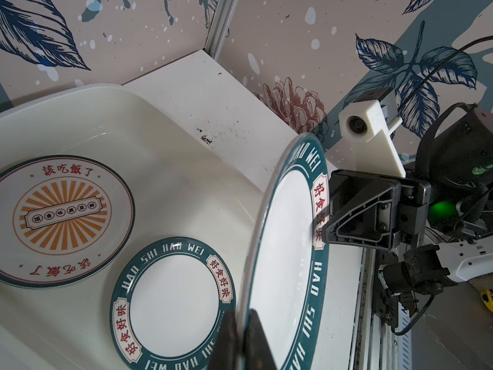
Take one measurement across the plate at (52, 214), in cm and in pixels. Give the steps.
True span ~ 17.7 cm
Edge pixels: (37, 158), (64, 285)
Span in the image = sqrt((64 - 37)**2 + (285 - 158)**2) = 130 px
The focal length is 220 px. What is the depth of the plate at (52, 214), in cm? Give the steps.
Distance from the camera = focal length * true span / span in the image = 220 * 17.7 / 130 = 30.0 cm
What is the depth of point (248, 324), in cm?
8.2
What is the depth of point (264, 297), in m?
0.15
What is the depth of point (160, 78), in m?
0.56
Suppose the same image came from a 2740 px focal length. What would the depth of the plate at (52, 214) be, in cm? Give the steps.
Distance from the camera = focal length * true span / span in the image = 2740 * 17.7 / 130 = 373.1 cm
